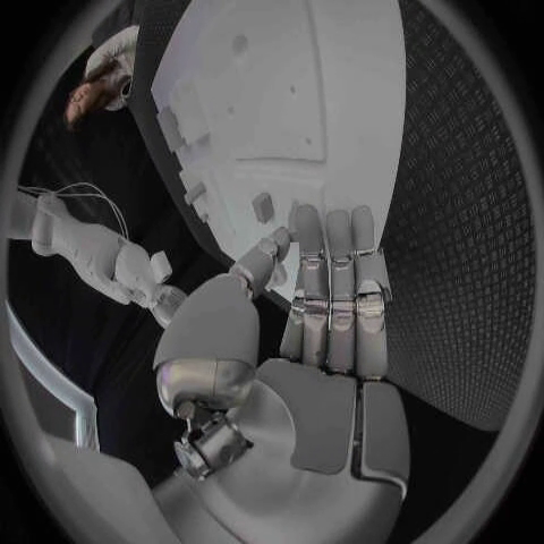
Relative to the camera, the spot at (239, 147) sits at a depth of 14 cm.
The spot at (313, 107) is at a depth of 7 cm.
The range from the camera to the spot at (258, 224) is 21 cm.
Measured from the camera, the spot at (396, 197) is 8 cm away.
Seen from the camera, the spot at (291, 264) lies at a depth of 21 cm.
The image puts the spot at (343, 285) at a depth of 9 cm.
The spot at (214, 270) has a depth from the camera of 122 cm.
